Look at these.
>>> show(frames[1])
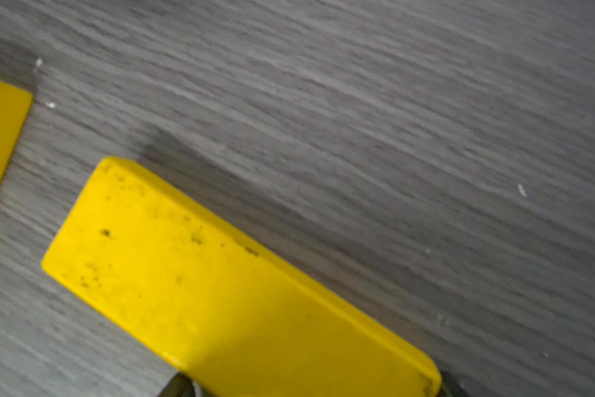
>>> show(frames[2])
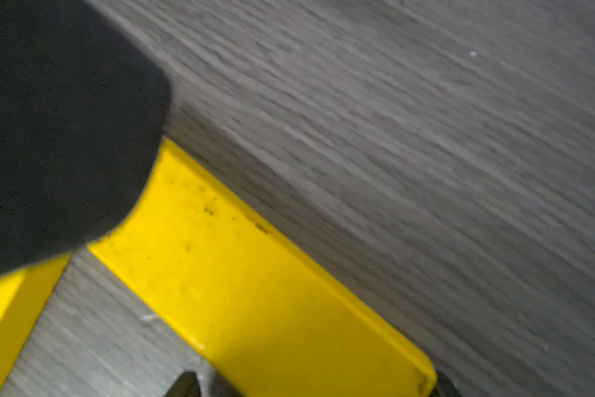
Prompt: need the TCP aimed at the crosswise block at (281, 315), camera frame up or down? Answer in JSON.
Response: {"answer": "up"}

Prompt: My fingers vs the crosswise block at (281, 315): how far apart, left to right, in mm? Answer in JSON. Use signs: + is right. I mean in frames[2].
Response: {"right_mm": -10}

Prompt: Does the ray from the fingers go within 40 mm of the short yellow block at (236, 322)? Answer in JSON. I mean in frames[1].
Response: {"answer": true}

